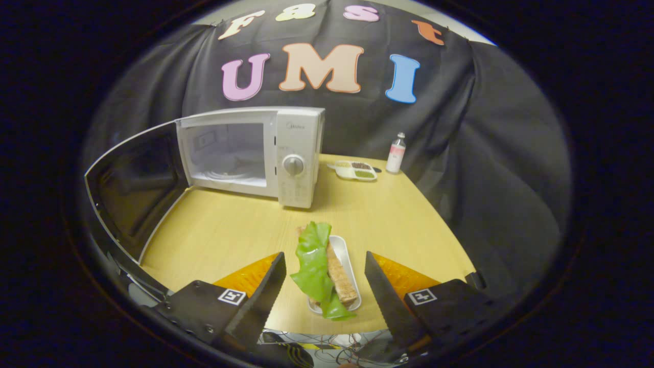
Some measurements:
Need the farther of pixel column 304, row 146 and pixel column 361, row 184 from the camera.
Pixel column 361, row 184.
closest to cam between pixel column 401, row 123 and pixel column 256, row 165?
Pixel column 256, row 165.
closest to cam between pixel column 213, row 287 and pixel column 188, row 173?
Pixel column 213, row 287.
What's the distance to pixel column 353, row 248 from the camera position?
32 centimetres.
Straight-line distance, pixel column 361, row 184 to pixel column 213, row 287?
55 centimetres.
